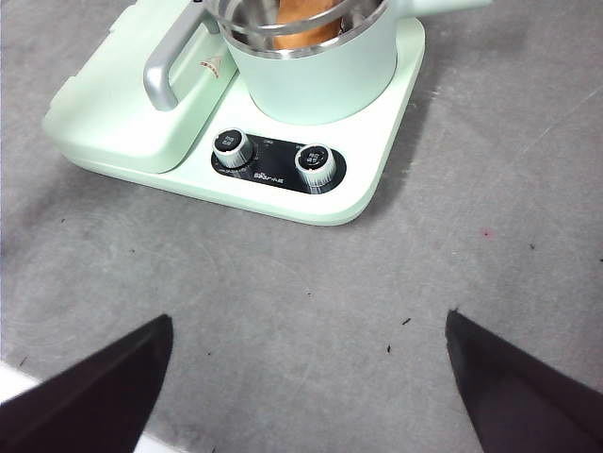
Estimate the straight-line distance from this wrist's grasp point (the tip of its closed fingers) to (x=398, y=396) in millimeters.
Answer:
238

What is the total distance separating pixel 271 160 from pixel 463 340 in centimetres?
31.0

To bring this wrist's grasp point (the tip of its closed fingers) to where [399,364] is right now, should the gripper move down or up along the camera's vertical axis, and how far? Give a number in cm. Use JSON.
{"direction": "down", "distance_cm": 8.1}

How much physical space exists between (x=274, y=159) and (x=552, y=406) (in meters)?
0.342

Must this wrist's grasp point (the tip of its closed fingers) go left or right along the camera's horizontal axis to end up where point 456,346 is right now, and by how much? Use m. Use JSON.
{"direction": "right", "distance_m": 0.038}

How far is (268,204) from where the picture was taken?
38.0 cm

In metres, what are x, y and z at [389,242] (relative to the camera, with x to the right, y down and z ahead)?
(0.074, 0.016, 0.392)

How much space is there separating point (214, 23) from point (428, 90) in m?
0.238

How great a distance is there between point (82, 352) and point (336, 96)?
33.5cm

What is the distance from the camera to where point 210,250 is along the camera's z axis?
429 millimetres

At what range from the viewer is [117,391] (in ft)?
0.305

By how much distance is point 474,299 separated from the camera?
0.351m

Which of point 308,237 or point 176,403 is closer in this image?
point 176,403

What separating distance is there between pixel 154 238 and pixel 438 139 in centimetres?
31.4

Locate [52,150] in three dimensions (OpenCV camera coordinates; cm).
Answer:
(-33.4, -9.7, 55.6)

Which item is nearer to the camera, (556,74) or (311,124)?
(311,124)

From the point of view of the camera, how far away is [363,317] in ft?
1.191

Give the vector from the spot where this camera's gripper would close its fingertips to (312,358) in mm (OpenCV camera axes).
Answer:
(2, 82, 233)

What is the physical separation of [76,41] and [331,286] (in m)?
0.593

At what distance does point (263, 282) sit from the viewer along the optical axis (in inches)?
15.71

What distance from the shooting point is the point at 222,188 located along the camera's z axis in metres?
0.395

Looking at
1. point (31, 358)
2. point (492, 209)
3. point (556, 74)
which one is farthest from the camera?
point (556, 74)

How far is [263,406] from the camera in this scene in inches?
13.58

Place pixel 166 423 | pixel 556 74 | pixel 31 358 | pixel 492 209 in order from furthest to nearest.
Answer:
pixel 556 74 > pixel 31 358 > pixel 492 209 > pixel 166 423

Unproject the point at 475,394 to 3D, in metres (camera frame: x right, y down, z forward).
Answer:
(0.041, 0.041, 0.104)

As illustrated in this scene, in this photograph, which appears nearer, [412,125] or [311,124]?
[311,124]

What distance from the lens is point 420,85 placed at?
0.477 m
